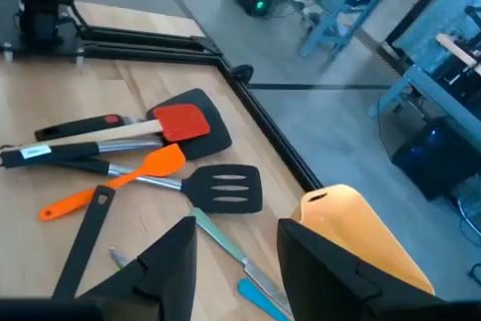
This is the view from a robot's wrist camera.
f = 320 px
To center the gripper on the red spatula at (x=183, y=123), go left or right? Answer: The red spatula at (x=183, y=123)? left.
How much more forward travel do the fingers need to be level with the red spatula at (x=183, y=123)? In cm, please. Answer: The red spatula at (x=183, y=123) is 42.4 centimeters ahead.
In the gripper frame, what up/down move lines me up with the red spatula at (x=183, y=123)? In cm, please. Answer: The gripper should go 4.4 centimeters down.
